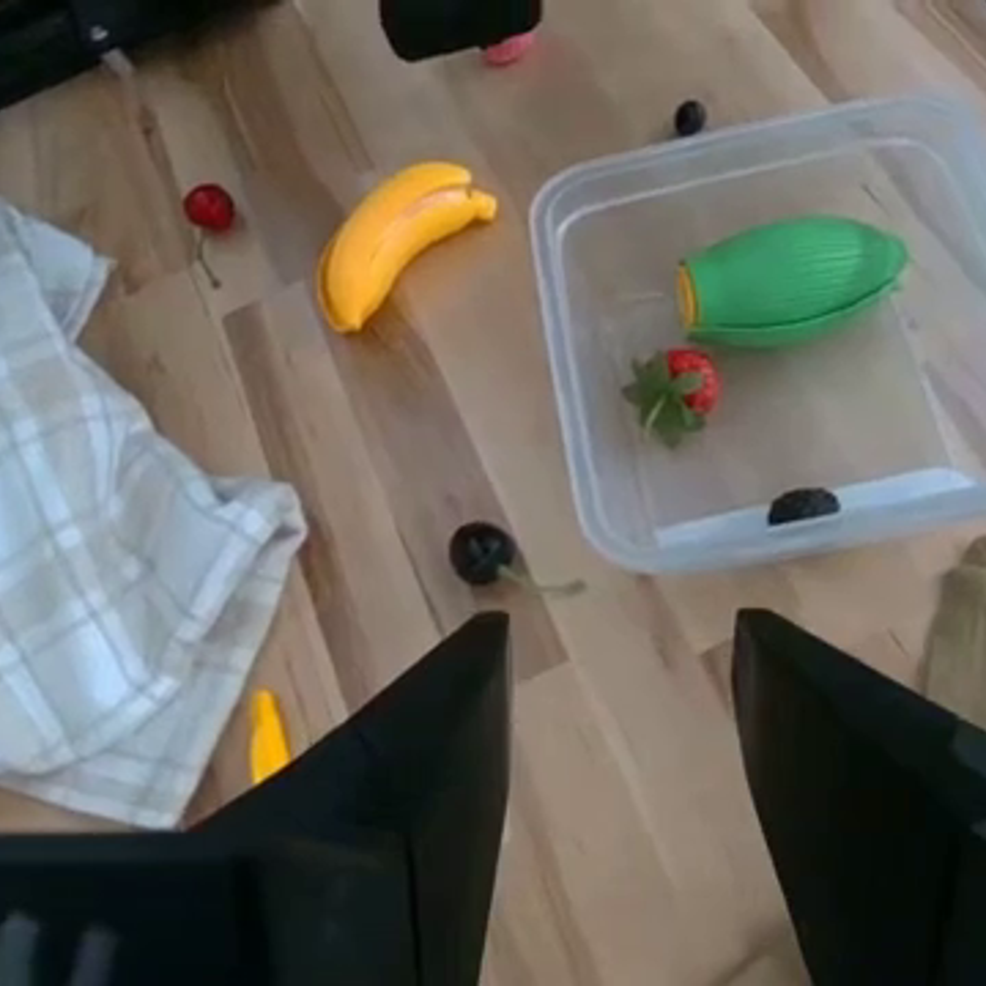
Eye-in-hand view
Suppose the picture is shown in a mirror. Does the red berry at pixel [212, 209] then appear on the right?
Yes.
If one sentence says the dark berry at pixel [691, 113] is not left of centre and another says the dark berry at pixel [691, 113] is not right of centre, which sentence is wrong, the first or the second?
The second.
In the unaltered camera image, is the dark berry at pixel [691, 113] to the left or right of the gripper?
Right.
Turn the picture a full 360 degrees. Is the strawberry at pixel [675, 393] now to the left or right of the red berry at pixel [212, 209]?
Right.
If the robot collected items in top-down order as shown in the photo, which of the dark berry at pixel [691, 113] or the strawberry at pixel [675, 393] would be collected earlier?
The dark berry.
